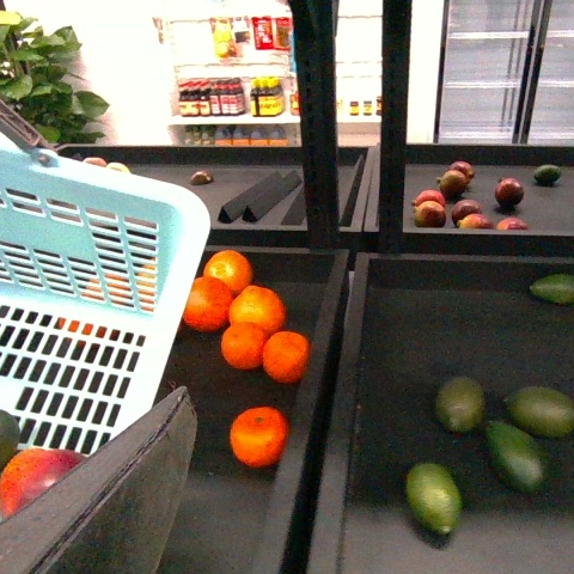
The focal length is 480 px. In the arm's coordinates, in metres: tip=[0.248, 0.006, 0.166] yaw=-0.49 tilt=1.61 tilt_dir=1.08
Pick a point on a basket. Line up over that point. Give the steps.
Basket: pixel (65, 250)
Going straight down, the gripper lands: below the picture
Error right in the picture ≈ -0.258 m
Error up in the picture ≈ 0.314 m
Picture right, in the arm's axes = (cos(yaw), sin(yaw)) = (cos(-0.49), sin(-0.49)) = (0.882, -0.471)
Picture up, in the arm's axes = (-sin(yaw), cos(yaw)) = (0.471, 0.882)
Move = error right × picture right + error up × picture up = -0.258 × (0.882, -0.471) + 0.314 × (0.471, 0.882) = (-0.080, 0.398) m
Target = tip + move = (0.248, 0.006) + (-0.080, 0.398) = (0.168, 0.404) m
Distance to move = √((-0.080)² + 0.398²) = 0.406 m
Already lined up (within 0.02 m)? 0.406 ≥ 0.02, so no
